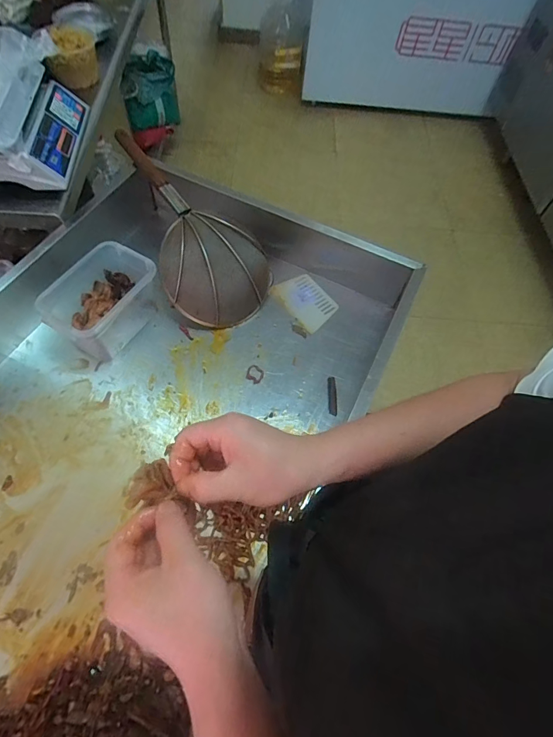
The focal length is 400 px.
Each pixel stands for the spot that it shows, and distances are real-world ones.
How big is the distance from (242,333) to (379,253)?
0.362 meters

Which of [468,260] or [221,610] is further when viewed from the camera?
[468,260]

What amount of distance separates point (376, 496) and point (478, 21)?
42.03 inches

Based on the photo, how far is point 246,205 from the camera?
1.009 metres

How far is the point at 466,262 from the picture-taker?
5.292 ft

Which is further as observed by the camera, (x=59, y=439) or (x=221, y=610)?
(x=59, y=439)

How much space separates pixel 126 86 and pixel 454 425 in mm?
1808

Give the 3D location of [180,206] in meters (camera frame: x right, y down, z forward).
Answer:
(-0.224, -0.377, 0.920)

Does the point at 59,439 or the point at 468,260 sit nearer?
the point at 59,439

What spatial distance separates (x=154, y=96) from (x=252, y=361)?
1.501 metres

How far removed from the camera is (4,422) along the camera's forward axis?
2.676 ft

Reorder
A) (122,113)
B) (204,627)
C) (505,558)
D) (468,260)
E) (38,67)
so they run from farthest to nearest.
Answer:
(468,260)
(122,113)
(38,67)
(204,627)
(505,558)

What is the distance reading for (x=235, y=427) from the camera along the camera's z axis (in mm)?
327

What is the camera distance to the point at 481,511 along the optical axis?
9.43 inches

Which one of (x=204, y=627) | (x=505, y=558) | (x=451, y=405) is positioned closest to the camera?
(x=505, y=558)

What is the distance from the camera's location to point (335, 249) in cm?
104.7

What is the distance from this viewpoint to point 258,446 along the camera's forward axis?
319 mm

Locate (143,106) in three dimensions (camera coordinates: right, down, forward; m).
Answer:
(-0.580, -1.143, 1.721)

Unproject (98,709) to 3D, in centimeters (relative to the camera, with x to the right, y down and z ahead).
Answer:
(-26.2, 50.0, 59.4)

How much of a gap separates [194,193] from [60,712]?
3.393 feet

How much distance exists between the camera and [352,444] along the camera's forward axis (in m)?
0.344

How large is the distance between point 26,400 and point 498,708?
0.913 m

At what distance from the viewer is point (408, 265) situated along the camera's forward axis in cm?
86.8
